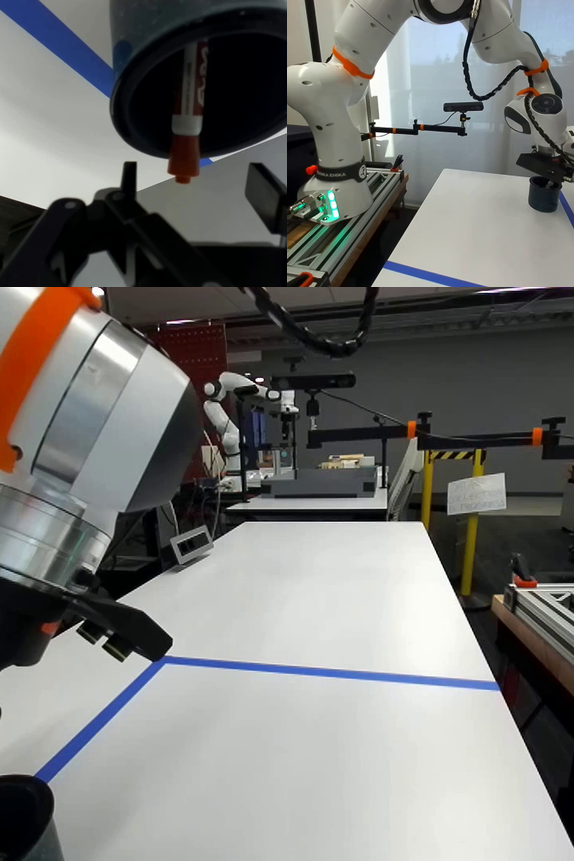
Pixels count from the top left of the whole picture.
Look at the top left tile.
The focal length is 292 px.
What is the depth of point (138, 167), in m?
0.361
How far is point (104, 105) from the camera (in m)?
0.263
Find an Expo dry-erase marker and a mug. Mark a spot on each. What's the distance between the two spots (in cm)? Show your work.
Expo dry-erase marker: at (188, 99), depth: about 15.7 cm
Mug: at (155, 24), depth: about 11.9 cm
Difference in the image plane: about 3.2 cm
Depth difference = 15.7 - 11.9 = 3.8 cm
Distance = sqrt(difference in the image plane^2 + depth difference^2) = sqrt(3.2^2 + 3.8^2) = 5.0 cm
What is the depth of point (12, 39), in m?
0.200
